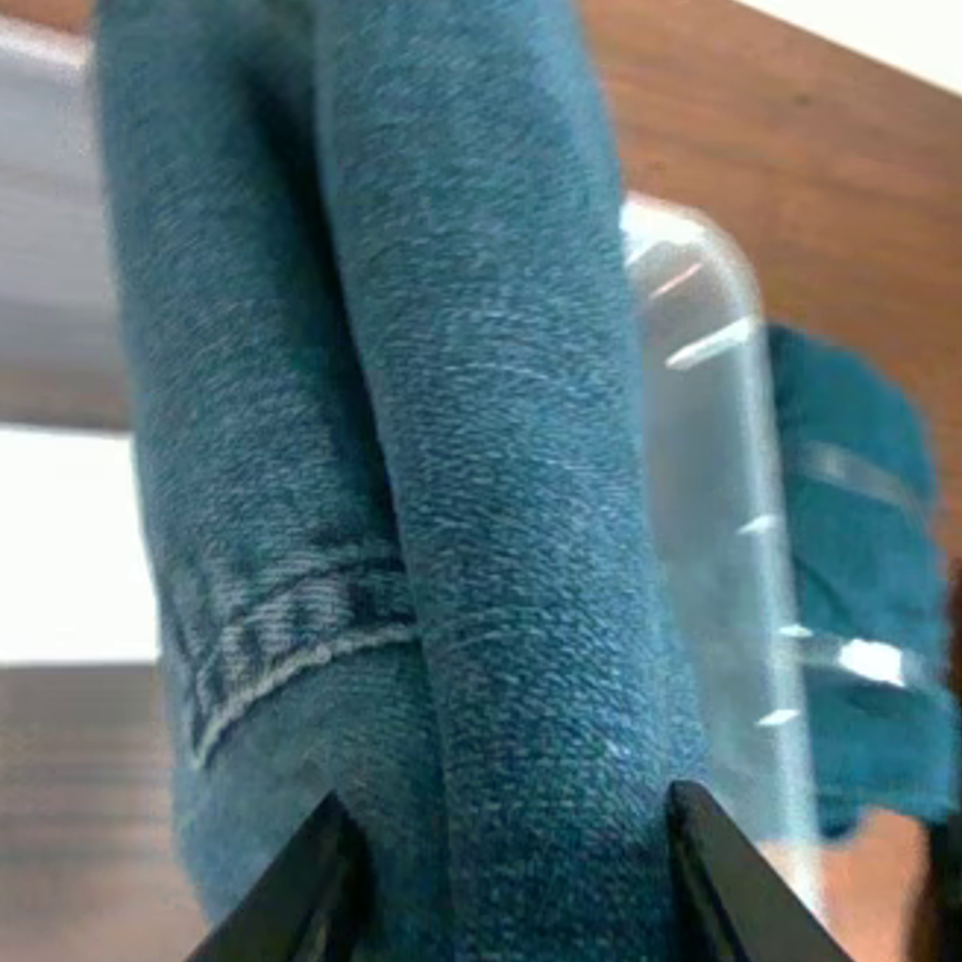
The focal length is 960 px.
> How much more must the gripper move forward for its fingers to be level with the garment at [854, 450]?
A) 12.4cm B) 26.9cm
B)
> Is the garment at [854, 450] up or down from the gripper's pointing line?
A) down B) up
A)
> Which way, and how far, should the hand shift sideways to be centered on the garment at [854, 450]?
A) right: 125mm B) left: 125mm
A)
